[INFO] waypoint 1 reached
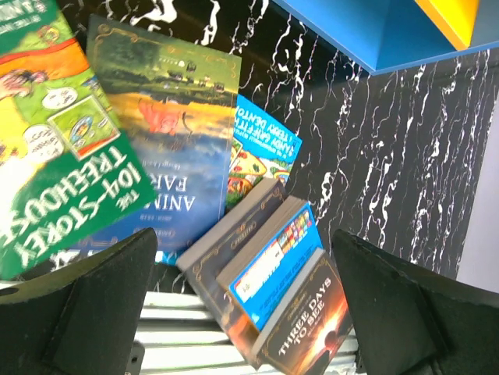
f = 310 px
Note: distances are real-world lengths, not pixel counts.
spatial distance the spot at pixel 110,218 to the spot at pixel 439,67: 68.8cm
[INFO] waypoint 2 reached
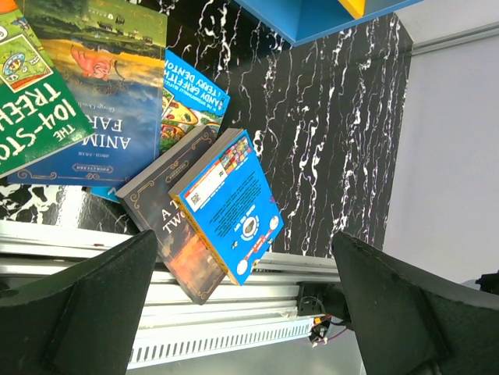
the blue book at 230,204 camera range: 41.3cm
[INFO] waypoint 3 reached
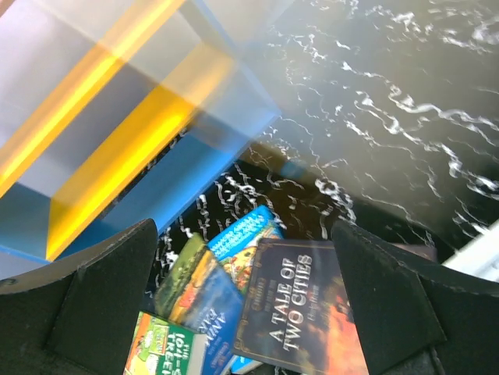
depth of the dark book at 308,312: 33.7cm
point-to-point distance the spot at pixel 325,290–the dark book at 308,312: 3.1cm
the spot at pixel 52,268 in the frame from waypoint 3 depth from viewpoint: 8.9cm
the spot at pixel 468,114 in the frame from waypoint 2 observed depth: 82.5cm
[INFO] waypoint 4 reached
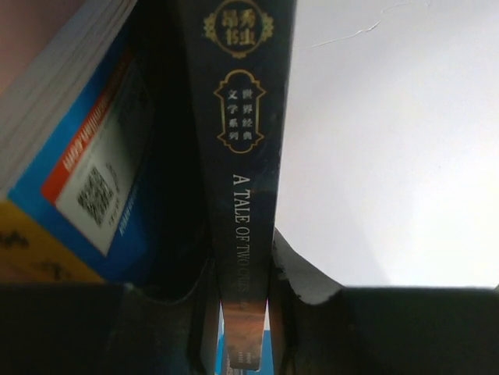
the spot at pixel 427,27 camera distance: 29.2cm
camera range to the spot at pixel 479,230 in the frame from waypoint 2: 75.5cm
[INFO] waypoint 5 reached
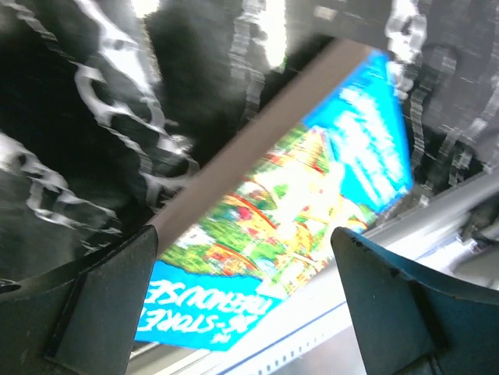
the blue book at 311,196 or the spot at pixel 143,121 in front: the spot at pixel 143,121
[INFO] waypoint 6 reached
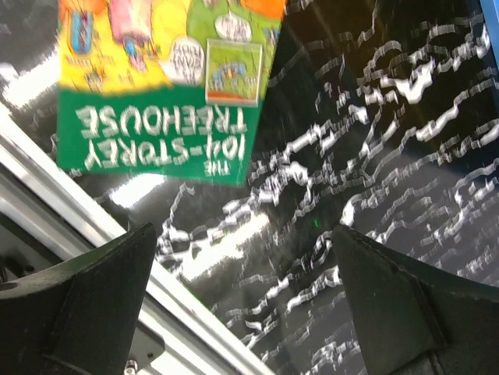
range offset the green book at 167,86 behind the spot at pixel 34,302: 13.4cm
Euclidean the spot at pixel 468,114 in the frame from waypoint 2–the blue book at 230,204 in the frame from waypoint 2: 78.4cm
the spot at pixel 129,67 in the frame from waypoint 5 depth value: 12.1cm
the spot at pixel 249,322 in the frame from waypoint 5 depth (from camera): 22.7cm
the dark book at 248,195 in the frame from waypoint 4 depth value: 8.5cm
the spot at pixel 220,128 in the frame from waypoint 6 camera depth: 22.0cm
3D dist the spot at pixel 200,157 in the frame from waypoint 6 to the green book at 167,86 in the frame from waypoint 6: 5.4cm
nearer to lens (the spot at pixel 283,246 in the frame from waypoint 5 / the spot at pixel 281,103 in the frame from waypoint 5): the spot at pixel 281,103 in the frame from waypoint 5
